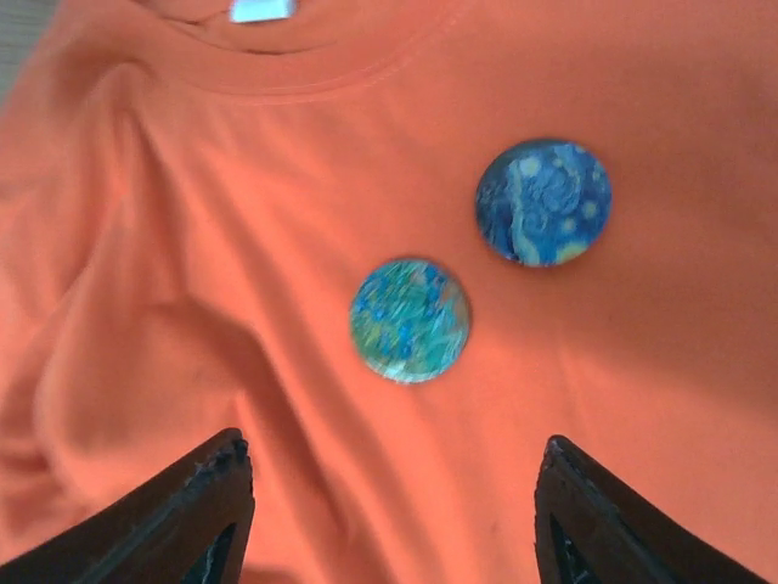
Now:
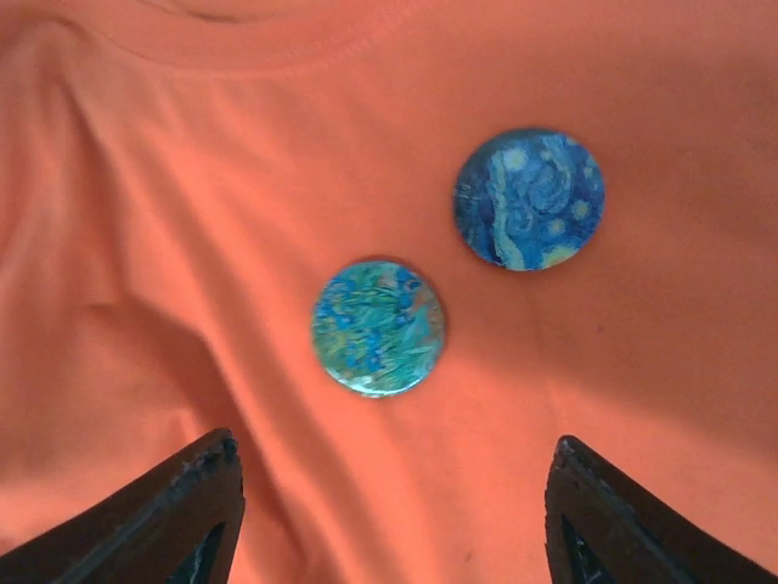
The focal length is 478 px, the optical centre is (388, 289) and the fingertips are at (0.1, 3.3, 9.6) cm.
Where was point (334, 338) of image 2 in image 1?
[370, 330]
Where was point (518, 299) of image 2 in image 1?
[535, 291]
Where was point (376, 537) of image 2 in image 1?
[409, 511]
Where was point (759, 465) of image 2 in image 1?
[763, 432]
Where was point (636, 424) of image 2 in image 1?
[645, 399]
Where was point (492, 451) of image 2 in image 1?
[515, 430]
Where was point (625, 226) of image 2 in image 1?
[630, 224]
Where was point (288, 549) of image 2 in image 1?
[330, 520]
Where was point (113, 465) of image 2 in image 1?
[178, 440]
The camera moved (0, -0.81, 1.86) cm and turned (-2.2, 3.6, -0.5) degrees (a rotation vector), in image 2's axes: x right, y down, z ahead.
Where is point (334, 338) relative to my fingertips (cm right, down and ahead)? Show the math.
In image 1: (370, 330)
Lens distortion: small
Without the rotation = (370, 330) rotated by (2.2, -3.6, 0.5) degrees = (340, 311)
Parallax in y = 311 - 338 = -27 px
Pixels from centre = 311 - 289 = 22 px
Depth = (focal length × move down - pixels from centre × move ahead) / parallax = (478 × (-0.81) - 22 × 1.86) / (-27) = (-387.18 - 40.92) / (-27) = -428.1 / (-27) = 15.9 cm
Right of the camera = (x - centre x) × depth / focal length = (334 - 388) × 15.9 / 478 = -1.8 cm
Down from the camera = (y - centre y) × depth / focal length = (338 - 289) × 15.9 / 478 = 1.6 cm
Offset = (right, down, depth) - fingertips = (-1.8, 1.6, 15.9) - (0.1, 3.3, 9.6) = (-1.9, -1.7, 6.3) cm
Between the fingers? no
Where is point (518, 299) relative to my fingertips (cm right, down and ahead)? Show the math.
In image 1: (535, 291)
Lens distortion: small
Without the rotation = (535, 291) rotated by (2.2, -3.6, 0.5) degrees = (503, 274)
Parallax in y = 274 - 299 = -25 px
Pixels from centre = 274 - 289 = -15 px
Depth = (focal length × move down - pixels from centre × move ahead) / parallax = (478 × (-0.81) - (-15) × 1.86) / (-25) = (-387.18 - (-27.9)) / (-25) = -359.28 / (-25) = 14.4 cm
Right of the camera = (x - centre x) × depth / focal length = (518 - 388) × 14.4 / 478 = 3.9 cm
Down from the camera = (y - centre y) × depth / focal length = (299 - 289) × 14.4 / 478 = 0.3 cm
Offset = (right, down, depth) - fingertips = (3.9, 0.3, 14.4) - (0.1, 3.3, 9.6) = (3.8, -3.0, 4.8) cm
Between the fingers? no
